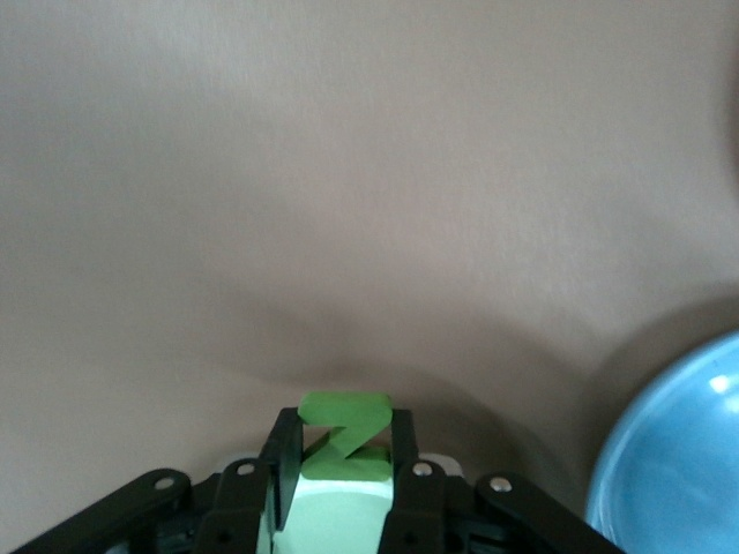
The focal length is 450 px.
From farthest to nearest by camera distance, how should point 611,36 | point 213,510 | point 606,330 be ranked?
1. point 606,330
2. point 611,36
3. point 213,510

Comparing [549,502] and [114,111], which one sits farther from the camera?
[114,111]

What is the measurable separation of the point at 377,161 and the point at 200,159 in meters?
0.080

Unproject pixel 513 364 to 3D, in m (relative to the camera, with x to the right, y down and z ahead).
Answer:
(0.068, 0.040, 0.216)

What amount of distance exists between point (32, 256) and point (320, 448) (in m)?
0.168

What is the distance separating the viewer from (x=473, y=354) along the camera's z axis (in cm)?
21.5

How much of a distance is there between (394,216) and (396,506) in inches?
5.26

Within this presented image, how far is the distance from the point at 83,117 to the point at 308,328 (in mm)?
139

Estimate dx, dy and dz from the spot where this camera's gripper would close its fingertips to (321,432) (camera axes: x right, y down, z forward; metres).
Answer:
(-0.011, 0.001, 0.023)

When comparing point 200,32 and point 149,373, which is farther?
point 149,373

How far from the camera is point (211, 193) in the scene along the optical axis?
0.670ft

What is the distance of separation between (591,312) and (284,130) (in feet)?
0.541

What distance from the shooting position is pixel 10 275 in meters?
0.213

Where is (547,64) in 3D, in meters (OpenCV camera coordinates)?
(0.075, -0.094, 0.192)

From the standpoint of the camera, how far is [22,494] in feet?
0.765

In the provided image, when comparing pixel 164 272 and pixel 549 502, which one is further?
pixel 164 272

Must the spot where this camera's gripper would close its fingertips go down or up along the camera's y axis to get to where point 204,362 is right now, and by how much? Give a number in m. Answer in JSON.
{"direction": "up", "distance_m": 0.022}

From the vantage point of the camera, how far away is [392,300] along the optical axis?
0.694ft

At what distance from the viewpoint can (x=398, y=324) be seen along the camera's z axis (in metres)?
0.214

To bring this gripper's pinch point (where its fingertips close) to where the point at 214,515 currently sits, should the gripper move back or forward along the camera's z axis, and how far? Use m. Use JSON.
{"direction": "back", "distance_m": 0.072}

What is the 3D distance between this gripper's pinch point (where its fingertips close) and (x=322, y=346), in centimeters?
6.2

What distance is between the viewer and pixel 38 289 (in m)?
0.214

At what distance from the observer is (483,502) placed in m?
0.106

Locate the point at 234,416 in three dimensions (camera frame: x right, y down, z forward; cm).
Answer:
(-6.9, 6.7, 22.3)

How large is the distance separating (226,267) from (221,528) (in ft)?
0.460

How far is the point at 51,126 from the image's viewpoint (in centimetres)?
20.0

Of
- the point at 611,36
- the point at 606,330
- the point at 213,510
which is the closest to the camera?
the point at 213,510
